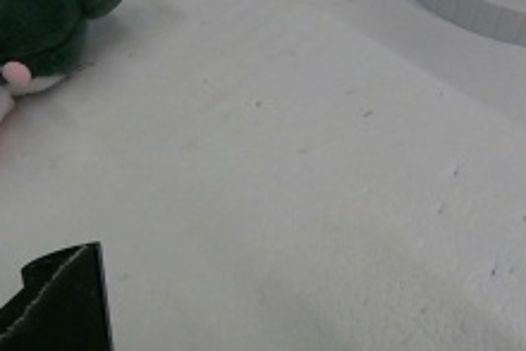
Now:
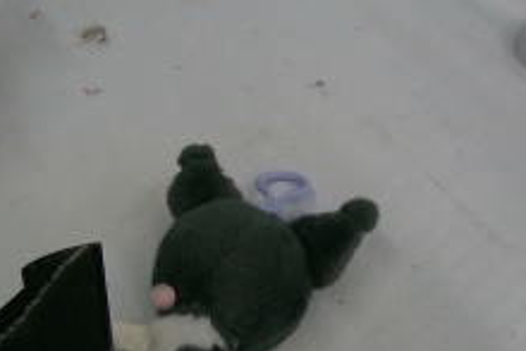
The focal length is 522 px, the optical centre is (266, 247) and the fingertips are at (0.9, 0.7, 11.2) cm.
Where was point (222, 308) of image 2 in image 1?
out of view
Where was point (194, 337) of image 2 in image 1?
out of view
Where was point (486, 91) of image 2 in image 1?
out of view
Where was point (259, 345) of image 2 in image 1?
[23, 51]
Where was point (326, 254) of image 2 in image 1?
out of view
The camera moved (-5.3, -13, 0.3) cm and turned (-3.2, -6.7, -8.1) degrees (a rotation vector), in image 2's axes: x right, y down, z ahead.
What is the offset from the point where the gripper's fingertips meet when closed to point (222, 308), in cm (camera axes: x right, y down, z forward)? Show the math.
Same point in image 1: out of view, so can't triangulate
Depth ≈ 17.9 cm
Right of the camera = (x - centre x) · depth / focal length = (222 - 266) · 17.9 / 522 = -1.5 cm
Down from the camera = (y - centre y) · depth / focal length = (308 - 247) · 17.9 / 522 = 2.1 cm
From the fingertips = (right, down, depth) - fingertips = (-1.5, 2.1, 17.9) - (0.9, 0.7, 11.2) = (-2.4, 1.4, 6.7) cm
If I closed now, would that point be between the fingertips? no
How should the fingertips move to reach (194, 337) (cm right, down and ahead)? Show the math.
Same point in image 1: out of view, so can't triangulate
Depth ≈ 16.9 cm
Right of the camera = (x - centre x) · depth / focal length = (194 - 266) · 16.9 / 522 = -2.3 cm
Down from the camera = (y - centre y) · depth / focal length = (337 - 247) · 16.9 / 522 = 2.9 cm
From the fingertips = (right, down, depth) - fingertips = (-2.3, 2.9, 16.9) - (0.9, 0.7, 11.2) = (-3.2, 2.2, 5.7) cm
If I closed now, would that point be between the fingertips? no
